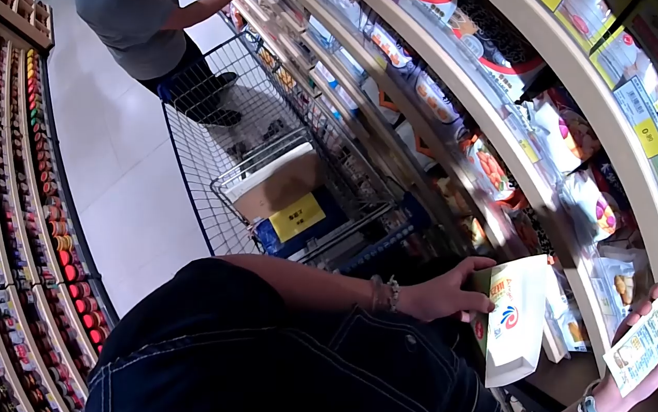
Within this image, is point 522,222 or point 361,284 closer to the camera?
point 361,284

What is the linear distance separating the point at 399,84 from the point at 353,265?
39.9 centimetres

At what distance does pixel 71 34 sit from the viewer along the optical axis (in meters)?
1.911

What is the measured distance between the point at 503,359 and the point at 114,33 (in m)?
1.164

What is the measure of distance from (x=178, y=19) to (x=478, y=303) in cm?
110.2

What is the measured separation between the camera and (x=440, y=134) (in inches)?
25.11

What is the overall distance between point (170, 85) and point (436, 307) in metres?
1.053

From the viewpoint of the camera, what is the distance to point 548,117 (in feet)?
1.103

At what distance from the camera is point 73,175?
167.0cm

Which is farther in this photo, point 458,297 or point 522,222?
point 522,222

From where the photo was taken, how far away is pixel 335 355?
7.55 inches

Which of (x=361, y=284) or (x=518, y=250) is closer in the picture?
(x=361, y=284)

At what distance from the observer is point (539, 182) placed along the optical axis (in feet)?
1.323

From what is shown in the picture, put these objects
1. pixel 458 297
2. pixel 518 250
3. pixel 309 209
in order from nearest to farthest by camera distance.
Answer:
pixel 458 297, pixel 518 250, pixel 309 209

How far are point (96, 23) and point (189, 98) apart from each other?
49.8 centimetres

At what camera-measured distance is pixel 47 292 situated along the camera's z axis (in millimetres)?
1123

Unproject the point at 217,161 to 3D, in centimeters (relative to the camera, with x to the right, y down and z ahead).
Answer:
(-46.5, -18.9, 128.0)

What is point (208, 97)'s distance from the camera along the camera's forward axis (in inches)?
44.25

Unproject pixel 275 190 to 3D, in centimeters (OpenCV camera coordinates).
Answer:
(-14.5, -4.3, 85.6)

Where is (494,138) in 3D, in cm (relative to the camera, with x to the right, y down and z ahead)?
(25.7, -10.2, 43.7)

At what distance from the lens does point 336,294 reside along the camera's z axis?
0.323 m

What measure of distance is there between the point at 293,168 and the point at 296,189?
0.297 ft

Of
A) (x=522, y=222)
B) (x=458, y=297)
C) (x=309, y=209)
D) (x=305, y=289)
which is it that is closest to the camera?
(x=458, y=297)
